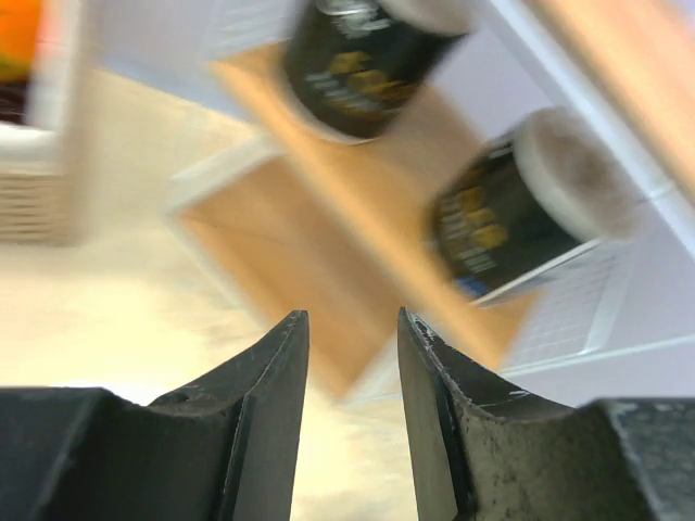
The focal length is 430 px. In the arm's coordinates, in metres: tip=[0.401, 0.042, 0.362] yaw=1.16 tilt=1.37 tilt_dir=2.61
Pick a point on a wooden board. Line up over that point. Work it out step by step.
Wooden board: at (377, 187)
Going straight down, the gripper lands at: (188, 421)
Error right in the image: about 0.069 m
Error up in the image: about 0.142 m
Image right, in the arm's axes = (cos(yaw), sin(yaw)) = (cos(1.16), sin(1.16)) = (0.399, 0.917)
Image up, in the arm's axes = (-sin(yaw), cos(yaw)) = (-0.917, 0.399)
Move = error right * image right + error up * image up = 0.069 * (0.399, 0.917) + 0.142 * (-0.917, 0.399) = (-0.103, 0.120) m
Goal = tip + move = (0.401, 0.042) + (-0.103, 0.120) = (0.298, 0.162) m
Distance to move = sqrt((-0.103)^2 + 0.120^2) = 0.158 m
Lined up already (within 0.02 m)? 0.158 >= 0.02, so no
